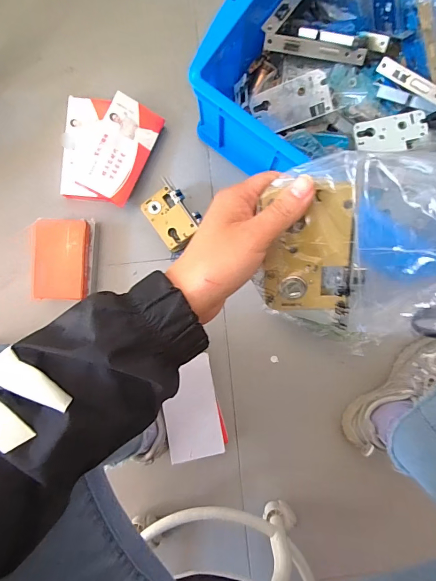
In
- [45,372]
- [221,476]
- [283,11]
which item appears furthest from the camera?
[221,476]

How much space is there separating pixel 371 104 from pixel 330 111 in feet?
0.241

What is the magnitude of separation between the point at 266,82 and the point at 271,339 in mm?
435

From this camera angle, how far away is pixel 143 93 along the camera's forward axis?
64.6 centimetres

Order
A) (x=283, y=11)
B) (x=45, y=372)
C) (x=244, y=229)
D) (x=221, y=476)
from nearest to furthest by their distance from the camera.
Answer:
1. (x=45, y=372)
2. (x=244, y=229)
3. (x=283, y=11)
4. (x=221, y=476)

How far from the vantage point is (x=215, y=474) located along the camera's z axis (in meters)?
0.648

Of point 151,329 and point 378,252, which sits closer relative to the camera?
point 151,329

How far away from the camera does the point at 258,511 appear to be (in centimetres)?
63.8

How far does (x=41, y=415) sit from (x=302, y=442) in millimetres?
588

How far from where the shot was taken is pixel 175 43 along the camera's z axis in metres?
0.661

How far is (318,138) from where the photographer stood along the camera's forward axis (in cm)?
56.9

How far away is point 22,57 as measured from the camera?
64.0cm

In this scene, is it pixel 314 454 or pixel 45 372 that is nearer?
pixel 45 372

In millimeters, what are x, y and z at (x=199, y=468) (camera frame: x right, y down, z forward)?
(-33, 326, 650)

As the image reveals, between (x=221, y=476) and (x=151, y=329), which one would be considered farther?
(x=221, y=476)

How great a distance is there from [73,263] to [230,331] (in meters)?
0.294

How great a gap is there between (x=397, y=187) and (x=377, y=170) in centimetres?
1.5

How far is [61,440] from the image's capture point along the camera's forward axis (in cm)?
17.9

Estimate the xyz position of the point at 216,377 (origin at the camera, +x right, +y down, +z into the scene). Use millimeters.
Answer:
(-3, 159, 649)

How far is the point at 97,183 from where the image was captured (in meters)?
0.591

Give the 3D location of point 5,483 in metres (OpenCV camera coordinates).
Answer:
(-0.108, 0.098, 0.180)

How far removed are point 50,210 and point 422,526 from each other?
0.899m

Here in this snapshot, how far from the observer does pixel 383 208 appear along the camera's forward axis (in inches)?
8.39
